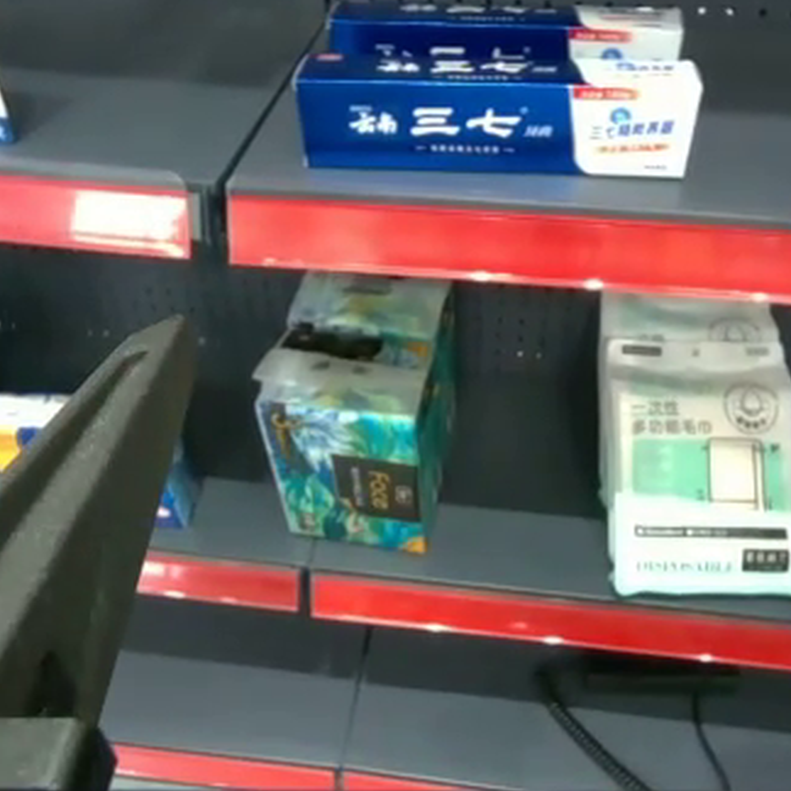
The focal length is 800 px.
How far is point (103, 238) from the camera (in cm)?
48.2
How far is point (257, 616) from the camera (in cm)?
107.4
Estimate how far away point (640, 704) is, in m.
1.01
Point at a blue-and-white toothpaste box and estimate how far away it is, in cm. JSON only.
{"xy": [389, 28], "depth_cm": 51.9}
